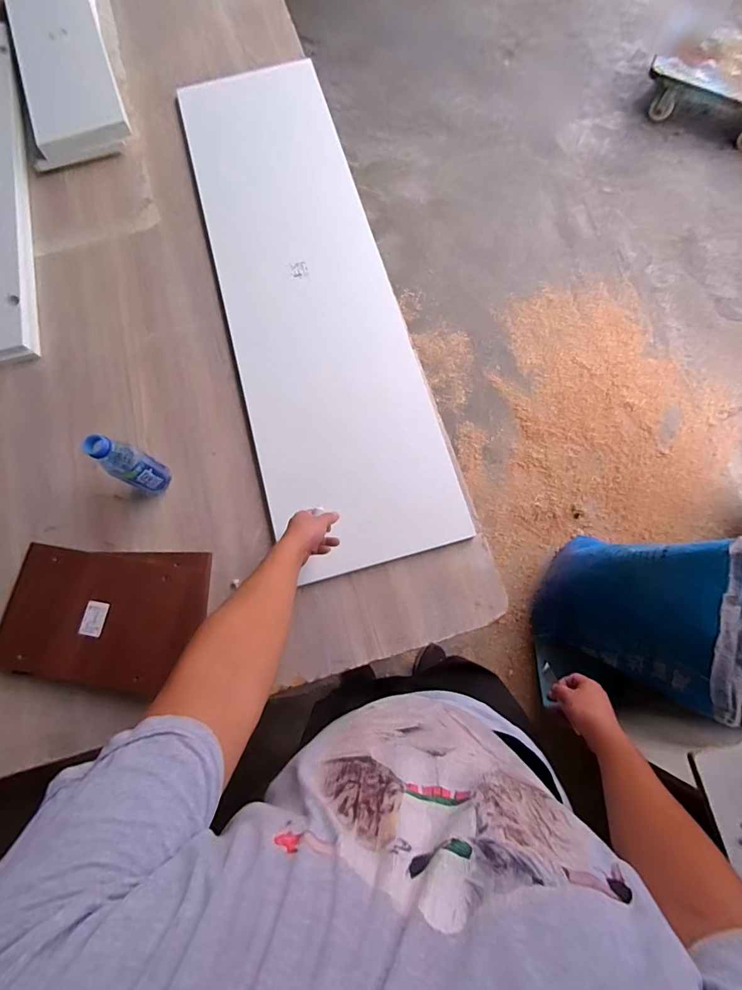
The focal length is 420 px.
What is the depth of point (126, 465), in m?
0.771
